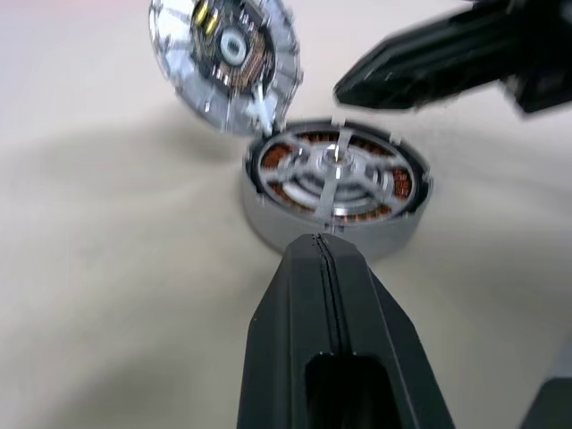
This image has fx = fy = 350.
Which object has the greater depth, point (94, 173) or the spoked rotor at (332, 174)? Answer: That's point (94, 173).
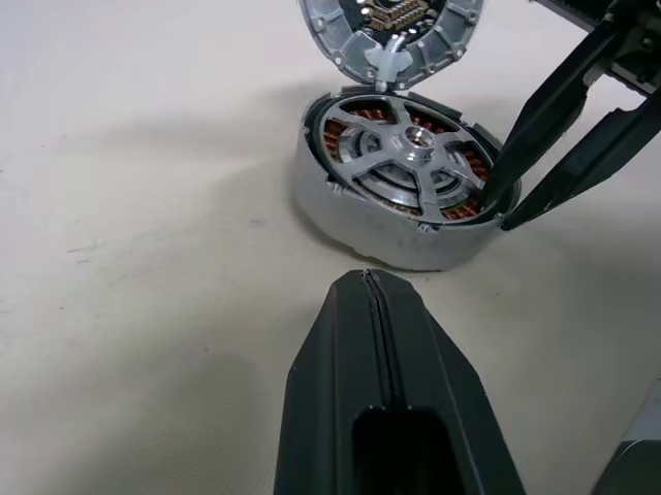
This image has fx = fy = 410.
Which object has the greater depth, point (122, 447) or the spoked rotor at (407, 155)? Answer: That's the spoked rotor at (407, 155).
